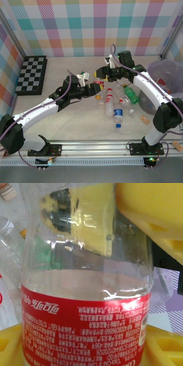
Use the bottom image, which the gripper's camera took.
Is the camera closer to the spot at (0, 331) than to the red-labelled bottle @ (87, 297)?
no
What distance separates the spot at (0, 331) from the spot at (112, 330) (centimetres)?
That's roughly 6 centimetres.
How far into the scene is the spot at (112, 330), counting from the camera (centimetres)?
It's 5 centimetres away.
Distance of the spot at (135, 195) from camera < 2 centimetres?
no
